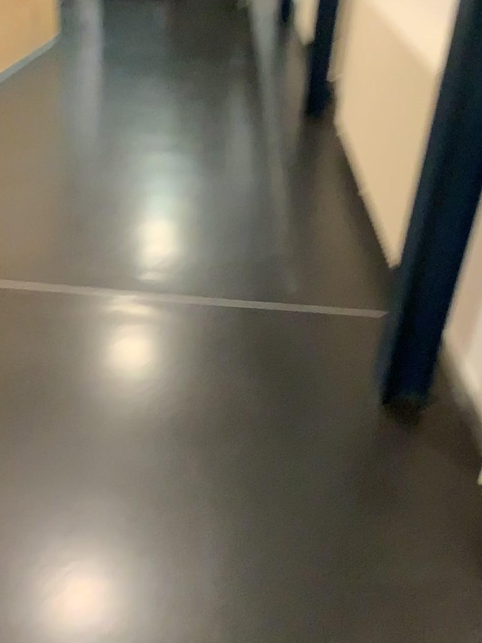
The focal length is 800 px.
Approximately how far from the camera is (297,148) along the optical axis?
15.9 ft

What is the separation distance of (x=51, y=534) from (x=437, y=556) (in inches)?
37.6

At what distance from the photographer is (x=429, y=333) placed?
2.49m

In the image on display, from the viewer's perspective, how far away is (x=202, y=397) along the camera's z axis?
8.22 ft

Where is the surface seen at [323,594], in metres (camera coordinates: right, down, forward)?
(0.19, 0.64, 1.85)

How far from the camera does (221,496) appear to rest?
6.94 ft

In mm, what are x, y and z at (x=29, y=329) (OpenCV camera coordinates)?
(-725, 29, 2758)

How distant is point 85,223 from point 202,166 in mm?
1153

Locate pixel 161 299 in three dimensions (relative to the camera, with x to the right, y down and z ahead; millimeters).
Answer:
(-300, -82, 3039)

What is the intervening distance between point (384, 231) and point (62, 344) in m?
1.29

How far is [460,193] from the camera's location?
7.40ft

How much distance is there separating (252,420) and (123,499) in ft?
1.70

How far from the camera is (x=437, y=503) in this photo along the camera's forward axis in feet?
7.07

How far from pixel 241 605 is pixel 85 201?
2.62 meters

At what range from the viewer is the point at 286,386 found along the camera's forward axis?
2.60 meters

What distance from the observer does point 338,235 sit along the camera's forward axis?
370 centimetres

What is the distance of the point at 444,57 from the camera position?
6.81 feet
